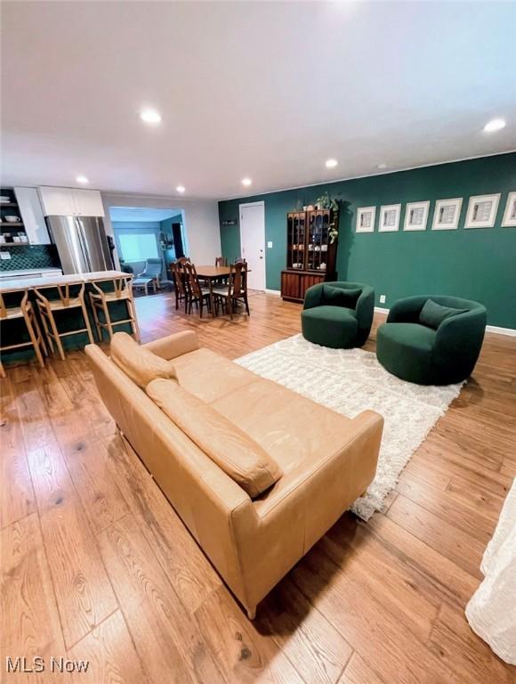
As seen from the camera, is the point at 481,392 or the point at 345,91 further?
the point at 481,392

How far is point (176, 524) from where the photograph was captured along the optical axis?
1.54 meters

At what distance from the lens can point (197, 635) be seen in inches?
42.8

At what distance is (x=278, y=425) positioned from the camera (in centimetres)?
156

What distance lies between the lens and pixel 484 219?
156 inches

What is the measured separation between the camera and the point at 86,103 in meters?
2.09

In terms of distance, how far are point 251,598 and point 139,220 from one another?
11.2m

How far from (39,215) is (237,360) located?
4.99 meters

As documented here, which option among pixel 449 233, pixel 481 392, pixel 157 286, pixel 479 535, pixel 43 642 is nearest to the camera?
pixel 43 642

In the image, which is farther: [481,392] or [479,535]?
[481,392]

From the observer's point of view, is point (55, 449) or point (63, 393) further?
point (63, 393)

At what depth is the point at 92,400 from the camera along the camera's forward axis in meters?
2.71

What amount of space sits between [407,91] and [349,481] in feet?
8.82

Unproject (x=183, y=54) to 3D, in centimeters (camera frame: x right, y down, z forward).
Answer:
(-43, -165, 157)

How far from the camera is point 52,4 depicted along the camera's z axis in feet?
3.99

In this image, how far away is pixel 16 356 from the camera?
3664 millimetres

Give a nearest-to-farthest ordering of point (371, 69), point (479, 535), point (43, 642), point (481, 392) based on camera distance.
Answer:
point (43, 642), point (479, 535), point (371, 69), point (481, 392)

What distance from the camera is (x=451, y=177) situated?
4.10 m

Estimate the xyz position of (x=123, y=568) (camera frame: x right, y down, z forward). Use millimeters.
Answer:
(-655, 1101, 1326)

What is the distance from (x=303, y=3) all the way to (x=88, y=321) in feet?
13.1

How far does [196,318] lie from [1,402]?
3148 millimetres

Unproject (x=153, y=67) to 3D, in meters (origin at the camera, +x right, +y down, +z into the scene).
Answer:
(-0.64, -1.67, 1.66)

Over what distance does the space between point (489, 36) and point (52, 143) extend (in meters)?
3.74
